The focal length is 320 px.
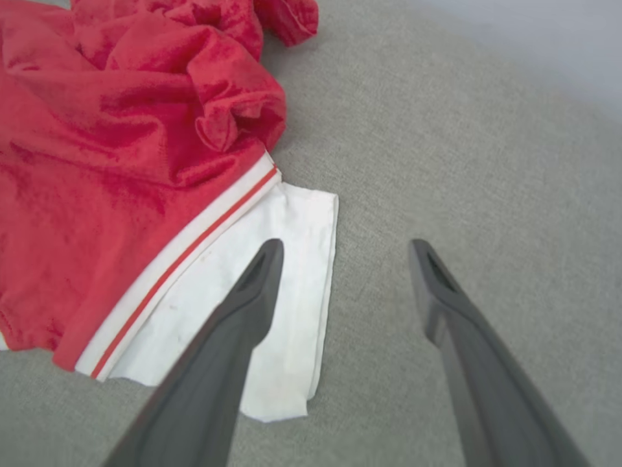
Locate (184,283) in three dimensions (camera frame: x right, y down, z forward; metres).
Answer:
(-0.077, 0.031, 0.202)

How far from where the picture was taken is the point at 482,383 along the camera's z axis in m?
0.06

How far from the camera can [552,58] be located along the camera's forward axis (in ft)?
1.19

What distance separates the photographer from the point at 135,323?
196 millimetres

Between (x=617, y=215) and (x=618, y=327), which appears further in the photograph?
(x=617, y=215)

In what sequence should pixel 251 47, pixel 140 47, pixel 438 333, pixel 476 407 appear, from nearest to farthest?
pixel 476 407 → pixel 438 333 → pixel 140 47 → pixel 251 47

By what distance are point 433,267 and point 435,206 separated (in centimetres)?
13.8

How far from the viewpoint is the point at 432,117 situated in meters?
0.24

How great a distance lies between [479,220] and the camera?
0.703ft

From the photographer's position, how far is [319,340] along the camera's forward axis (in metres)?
0.20

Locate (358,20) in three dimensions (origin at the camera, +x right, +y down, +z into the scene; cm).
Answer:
(4.1, -18.5, 26.6)

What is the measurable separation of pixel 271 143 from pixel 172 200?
0.07m

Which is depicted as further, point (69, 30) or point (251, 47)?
point (69, 30)

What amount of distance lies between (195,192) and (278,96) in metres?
0.08

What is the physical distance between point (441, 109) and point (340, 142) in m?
0.09

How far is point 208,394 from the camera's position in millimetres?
64

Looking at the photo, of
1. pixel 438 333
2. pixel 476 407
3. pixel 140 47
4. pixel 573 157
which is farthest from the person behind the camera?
pixel 573 157

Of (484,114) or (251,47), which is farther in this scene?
(484,114)

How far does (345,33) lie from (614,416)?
0.35 metres

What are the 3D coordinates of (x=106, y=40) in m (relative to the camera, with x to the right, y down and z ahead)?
(-0.124, -0.117, 0.197)

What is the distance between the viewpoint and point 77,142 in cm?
21.0

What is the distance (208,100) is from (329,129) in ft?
0.28

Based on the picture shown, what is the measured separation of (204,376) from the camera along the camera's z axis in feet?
0.22
